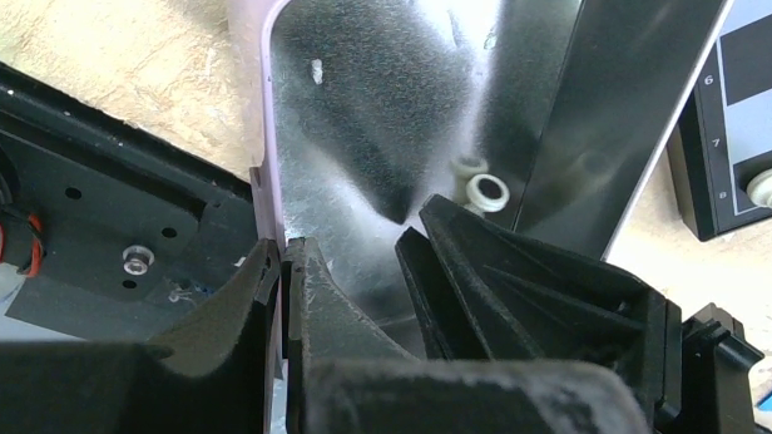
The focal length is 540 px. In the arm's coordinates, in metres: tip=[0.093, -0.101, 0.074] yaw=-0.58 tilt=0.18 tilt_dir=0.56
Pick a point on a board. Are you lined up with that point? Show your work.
Board: at (760, 122)
Where the gripper would land: (287, 151)
Offset right in the picture ≈ 0.170 m
Offset up in the picture ≈ 0.004 m
Picture right, in the arm's axes = (cos(yaw), sin(yaw)) = (cos(-0.58), sin(-0.58)) = (0.836, -0.548)
Picture up, in the arm's axes = (-sin(yaw), cos(yaw)) = (0.548, 0.836)
Move = offset right × picture right + offset up × picture up = 0.170 × (0.836, -0.548) + 0.004 × (0.548, 0.836) = (0.144, -0.090) m
Target = tip + move = (0.093, -0.101) + (0.144, -0.090) = (0.237, -0.191) m
Length of the move = √(0.144² + (-0.090)²) = 0.170 m
Lined up (within 0.02 m)? 0.170 ≥ 0.02, so no
